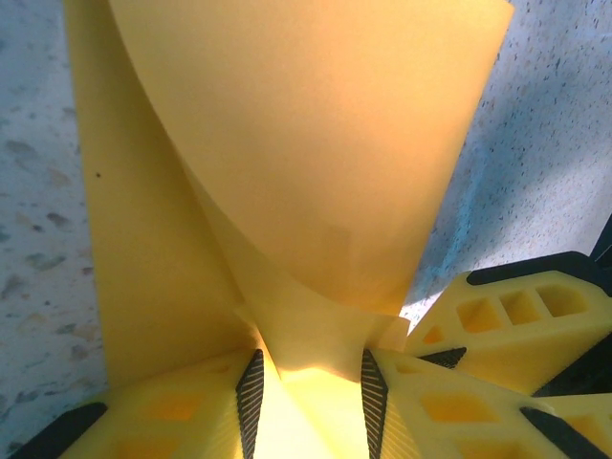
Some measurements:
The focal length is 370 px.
The estimated depth of pixel (371, 99) from the camera is 8.3 centimetres.
From the viewpoint of this photo, pixel (54, 409) is 6.2 centimetres away.
The distance from the camera to pixel (363, 65) is 7.7 centimetres.
The camera sees pixel (71, 270) at a depth of 5.5 centimetres.
The distance from the camera to pixel (604, 131) comes out to 25.0 centimetres.
From the viewpoint of this photo, pixel (335, 100) is 7.6 centimetres away.
The 3D distance between pixel (71, 270) and pixel (335, 100) comes to 5.6 centimetres.
